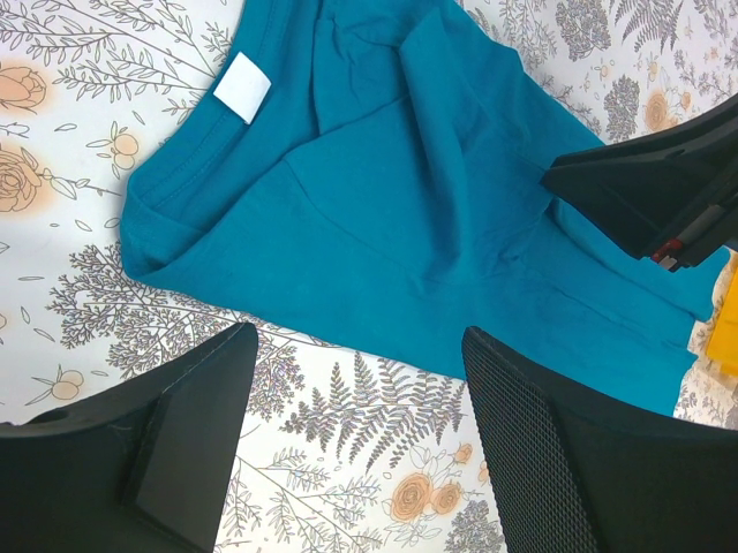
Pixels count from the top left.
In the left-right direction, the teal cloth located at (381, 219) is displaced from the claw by 1.4 cm right.
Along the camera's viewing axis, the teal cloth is 28.2 cm out.
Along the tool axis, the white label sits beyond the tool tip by 13.7 cm.
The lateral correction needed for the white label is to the left.
